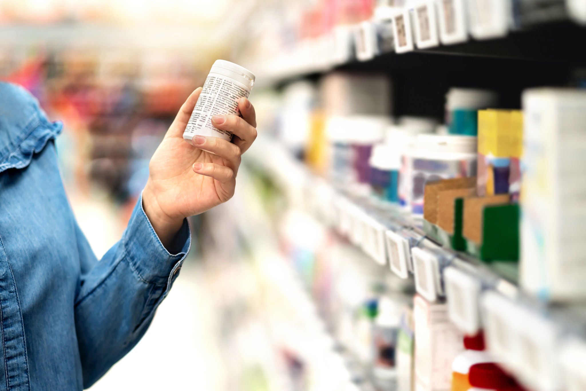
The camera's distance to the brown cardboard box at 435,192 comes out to 0.933 metres.
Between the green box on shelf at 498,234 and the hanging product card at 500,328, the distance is 0.114 metres.
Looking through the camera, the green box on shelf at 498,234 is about 0.802 metres away.
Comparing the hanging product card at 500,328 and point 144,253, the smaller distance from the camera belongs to the hanging product card at 500,328.
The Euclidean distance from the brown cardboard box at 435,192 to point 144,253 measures 0.394 metres.
